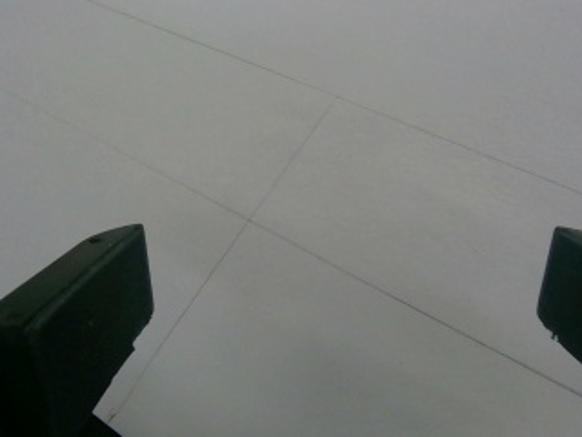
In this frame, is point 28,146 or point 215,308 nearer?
point 215,308

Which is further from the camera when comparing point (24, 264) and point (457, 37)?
point (457, 37)

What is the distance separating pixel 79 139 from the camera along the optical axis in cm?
23.8

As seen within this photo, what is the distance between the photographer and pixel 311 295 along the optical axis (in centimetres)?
18.0

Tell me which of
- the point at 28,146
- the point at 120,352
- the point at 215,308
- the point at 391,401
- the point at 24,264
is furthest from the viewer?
the point at 28,146

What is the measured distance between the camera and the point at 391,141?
212 mm

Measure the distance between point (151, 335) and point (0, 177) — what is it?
0.139 meters

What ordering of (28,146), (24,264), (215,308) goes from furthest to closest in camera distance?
(28,146) → (24,264) → (215,308)

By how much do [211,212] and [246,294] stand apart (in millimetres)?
48

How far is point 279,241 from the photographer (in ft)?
0.637

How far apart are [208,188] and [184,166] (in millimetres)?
21

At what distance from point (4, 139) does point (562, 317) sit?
29.1cm

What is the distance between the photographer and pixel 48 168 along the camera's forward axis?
231 millimetres

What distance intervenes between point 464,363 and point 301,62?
0.190 metres

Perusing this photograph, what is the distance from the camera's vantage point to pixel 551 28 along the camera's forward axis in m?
0.236

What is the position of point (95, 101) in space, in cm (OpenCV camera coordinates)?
(-12.2, -7.3, 25.0)

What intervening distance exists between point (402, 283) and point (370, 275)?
15 millimetres

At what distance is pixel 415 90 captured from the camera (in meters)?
0.226

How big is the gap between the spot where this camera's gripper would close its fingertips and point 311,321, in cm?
7.4

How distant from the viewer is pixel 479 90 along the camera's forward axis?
0.221 m

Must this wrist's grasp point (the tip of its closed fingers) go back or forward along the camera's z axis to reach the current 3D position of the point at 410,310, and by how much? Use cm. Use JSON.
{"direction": "forward", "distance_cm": 6.0}

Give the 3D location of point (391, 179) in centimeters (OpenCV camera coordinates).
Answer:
(5.2, -2.0, 20.2)

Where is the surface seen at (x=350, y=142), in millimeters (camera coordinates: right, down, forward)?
(33, -41, 215)

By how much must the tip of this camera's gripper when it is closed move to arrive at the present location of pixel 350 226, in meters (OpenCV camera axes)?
(0.016, -0.004, 0.081)

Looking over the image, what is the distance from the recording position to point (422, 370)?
161 millimetres

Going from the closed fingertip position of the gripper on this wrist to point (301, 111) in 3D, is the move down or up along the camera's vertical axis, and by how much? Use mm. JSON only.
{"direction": "up", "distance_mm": 70}
